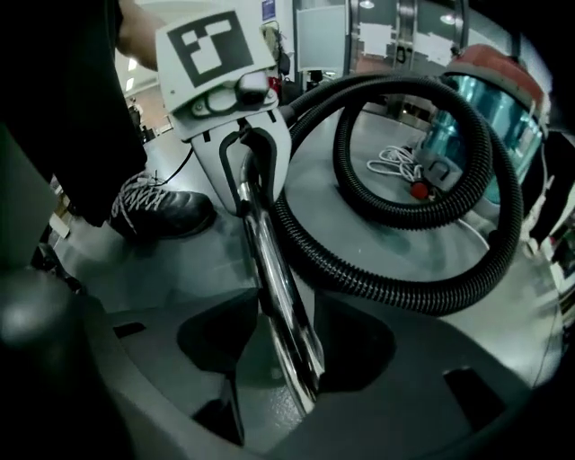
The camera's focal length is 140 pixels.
> What's the length of the vector from the surface at (407, 184) to the surface at (322, 218)? Give it in inches. A rough figure will do. Just the number.
12
> So how far away from us is the dark shoe near (162, 214) in this picture? Give it in inches. A rough figure will do. Just the number.
8
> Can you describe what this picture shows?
A gripper in front of the camera holds a shiny metal vacuum tube above a grey floor, with a coiled black hose, a vacuum cleaner and a person's leg nearby.
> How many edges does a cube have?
A cube has 12 edges.
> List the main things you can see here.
Vacuum cleaner, black hose, metal tube, gripper, marker, shoe, white cord
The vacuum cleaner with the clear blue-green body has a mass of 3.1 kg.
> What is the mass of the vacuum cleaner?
The vacuum cleaner has a mass of 3.1 kg.
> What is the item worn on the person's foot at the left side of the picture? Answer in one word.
Shoe
